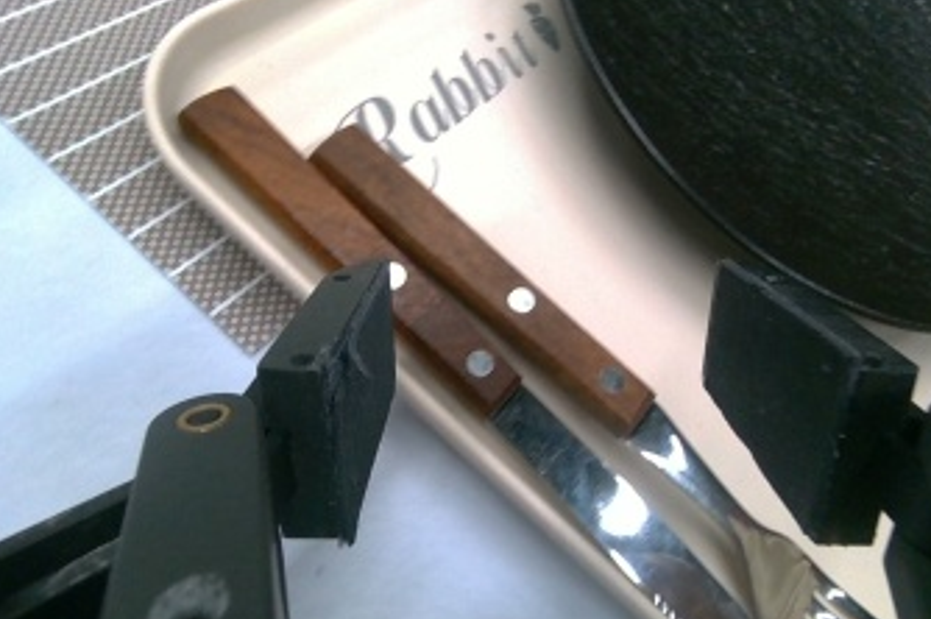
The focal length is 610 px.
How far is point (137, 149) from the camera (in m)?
0.143
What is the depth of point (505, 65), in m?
0.187
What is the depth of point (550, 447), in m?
0.136
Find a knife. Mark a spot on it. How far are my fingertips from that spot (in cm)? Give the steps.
Where the fingertips would meet: pixel (544, 309), depth ≈ 11.2 cm
Knife: pixel (433, 316), depth ≈ 13.4 cm
Forward = object depth − fingertip depth = 13.4 − 11.2 = 2.2 cm
Right of the fingertips ≈ -2.2 cm
Down from the fingertips ≈ 0.2 cm
Distance = √(forward² + right² + down²) = √(2.2² + (-2.2)² + 0.2²) = 3.1 cm
